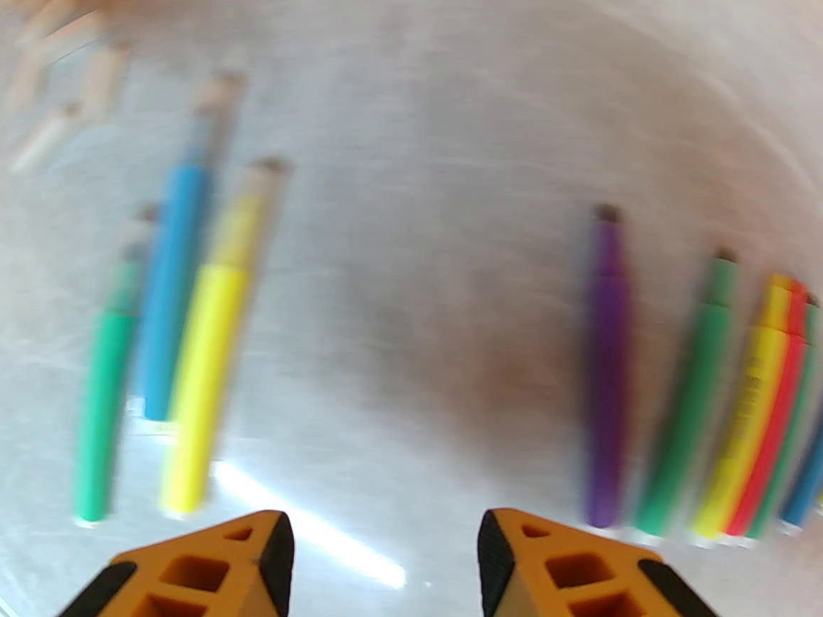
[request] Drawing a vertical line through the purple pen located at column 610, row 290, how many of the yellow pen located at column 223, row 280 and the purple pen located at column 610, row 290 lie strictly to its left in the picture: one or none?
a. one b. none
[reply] a.
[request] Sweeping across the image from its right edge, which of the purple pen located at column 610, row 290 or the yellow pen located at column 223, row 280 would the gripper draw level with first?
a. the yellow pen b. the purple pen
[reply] b.
